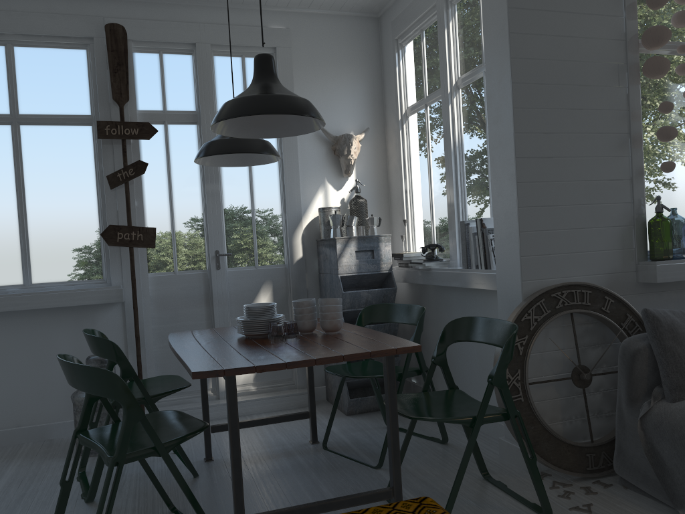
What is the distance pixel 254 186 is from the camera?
5.48 meters

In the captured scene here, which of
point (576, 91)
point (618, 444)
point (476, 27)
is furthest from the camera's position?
point (476, 27)

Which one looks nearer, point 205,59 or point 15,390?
point 15,390

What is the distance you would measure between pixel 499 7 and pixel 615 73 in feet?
2.86

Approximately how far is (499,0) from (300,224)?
265 cm

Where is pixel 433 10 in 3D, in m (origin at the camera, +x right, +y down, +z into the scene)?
(0.73, -2.08, 4.78)

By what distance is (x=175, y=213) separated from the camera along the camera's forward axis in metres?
5.26

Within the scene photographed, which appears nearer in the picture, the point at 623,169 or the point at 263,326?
the point at 263,326

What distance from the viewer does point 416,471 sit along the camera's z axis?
372 centimetres

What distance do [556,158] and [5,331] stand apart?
4364mm

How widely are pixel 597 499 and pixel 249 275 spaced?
3391mm

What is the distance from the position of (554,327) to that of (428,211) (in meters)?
1.86

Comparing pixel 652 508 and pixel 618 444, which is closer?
pixel 652 508

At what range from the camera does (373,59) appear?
18.9 ft

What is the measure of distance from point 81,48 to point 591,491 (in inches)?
198

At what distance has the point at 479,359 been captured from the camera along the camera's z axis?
4426 millimetres

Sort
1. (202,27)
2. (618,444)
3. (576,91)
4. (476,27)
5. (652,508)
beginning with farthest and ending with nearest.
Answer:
(202,27), (476,27), (576,91), (618,444), (652,508)

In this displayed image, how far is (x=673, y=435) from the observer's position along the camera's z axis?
2960mm

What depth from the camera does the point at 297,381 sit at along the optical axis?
18.2 feet

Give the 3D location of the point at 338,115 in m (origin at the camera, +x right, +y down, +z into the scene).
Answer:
(-0.04, -1.45, 5.66)

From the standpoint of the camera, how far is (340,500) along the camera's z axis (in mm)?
2811

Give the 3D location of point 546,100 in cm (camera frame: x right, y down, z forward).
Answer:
(124, -102, 361)

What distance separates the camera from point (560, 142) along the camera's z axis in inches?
144
